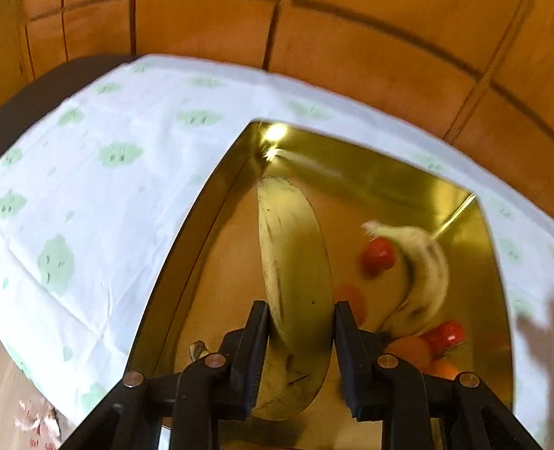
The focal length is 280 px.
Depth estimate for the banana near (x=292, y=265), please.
10.7 cm

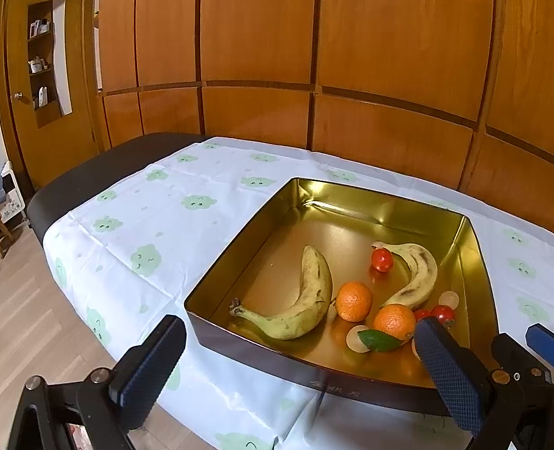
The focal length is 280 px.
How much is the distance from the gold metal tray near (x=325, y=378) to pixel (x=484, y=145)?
54.9 cm

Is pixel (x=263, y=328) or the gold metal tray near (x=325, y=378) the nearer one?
The gold metal tray near (x=325, y=378)

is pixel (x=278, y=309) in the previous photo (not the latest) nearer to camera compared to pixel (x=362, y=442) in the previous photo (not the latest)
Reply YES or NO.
YES

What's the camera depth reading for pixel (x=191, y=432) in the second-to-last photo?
4.8 cm

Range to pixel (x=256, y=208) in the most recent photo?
43.7 cm

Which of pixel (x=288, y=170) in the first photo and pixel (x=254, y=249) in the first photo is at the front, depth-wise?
Pixel (x=254, y=249) in the first photo

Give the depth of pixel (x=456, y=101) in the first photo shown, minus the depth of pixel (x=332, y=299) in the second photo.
9.3 cm

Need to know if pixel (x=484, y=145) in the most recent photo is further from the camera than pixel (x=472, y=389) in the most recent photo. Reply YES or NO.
YES

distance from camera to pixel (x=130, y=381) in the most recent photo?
6.5 cm

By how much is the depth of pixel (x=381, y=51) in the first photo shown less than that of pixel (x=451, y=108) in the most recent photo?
6.1 cm

